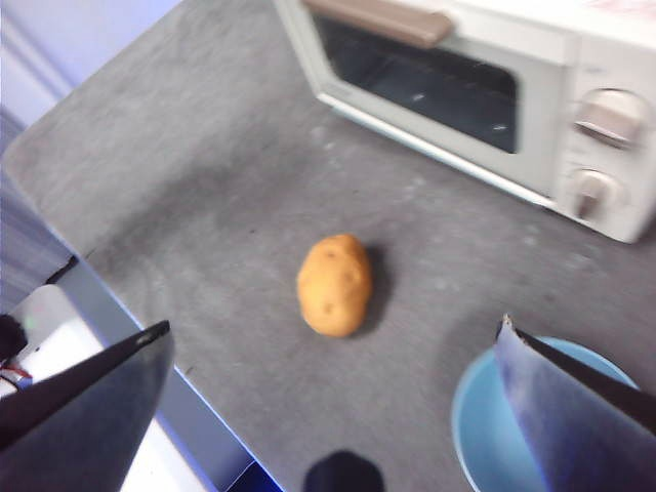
farther object (pixel (189,125) | pixel (591,162)): Pixel (189,125)
pixel (353,328) minus pixel (599,70) depth: 0.134m
camera depth of pixel (171,164): 0.600m
distance from camera to pixel (559,262): 0.398m
pixel (166,325) distance from lens: 0.103m
